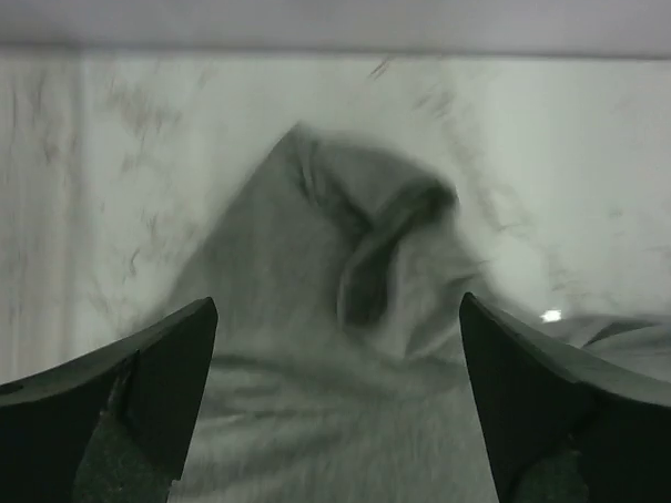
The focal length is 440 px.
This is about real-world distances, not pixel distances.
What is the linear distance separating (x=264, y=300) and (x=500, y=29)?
185 millimetres

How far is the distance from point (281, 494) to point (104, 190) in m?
0.18

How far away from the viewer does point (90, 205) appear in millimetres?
217

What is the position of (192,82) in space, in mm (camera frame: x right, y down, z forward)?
(-74, -88, 225)

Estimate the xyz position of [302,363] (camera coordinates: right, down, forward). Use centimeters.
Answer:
(-1.7, 5.9, 22.7)

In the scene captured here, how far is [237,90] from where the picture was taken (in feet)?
0.75

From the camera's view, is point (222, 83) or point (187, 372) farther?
point (222, 83)

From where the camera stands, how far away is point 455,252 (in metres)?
0.24

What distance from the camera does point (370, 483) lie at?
9.11 inches

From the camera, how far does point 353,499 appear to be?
23.0 centimetres

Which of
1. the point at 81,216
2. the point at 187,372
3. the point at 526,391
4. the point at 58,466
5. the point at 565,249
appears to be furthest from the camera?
the point at 565,249

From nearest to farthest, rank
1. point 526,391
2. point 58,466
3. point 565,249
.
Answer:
point 58,466, point 526,391, point 565,249

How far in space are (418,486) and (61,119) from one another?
0.27m

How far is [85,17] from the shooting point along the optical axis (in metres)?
0.19

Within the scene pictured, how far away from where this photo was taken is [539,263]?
248mm

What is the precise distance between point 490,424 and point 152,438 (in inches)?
3.44

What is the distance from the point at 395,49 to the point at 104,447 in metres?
0.23

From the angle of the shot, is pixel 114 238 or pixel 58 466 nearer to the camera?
pixel 58 466

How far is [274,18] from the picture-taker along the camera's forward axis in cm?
19.9

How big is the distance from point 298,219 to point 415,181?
0.210 ft

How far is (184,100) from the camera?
8.82 inches

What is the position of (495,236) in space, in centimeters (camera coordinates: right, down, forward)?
(9.1, -0.8, 24.4)

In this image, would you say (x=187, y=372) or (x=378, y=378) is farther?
(x=378, y=378)
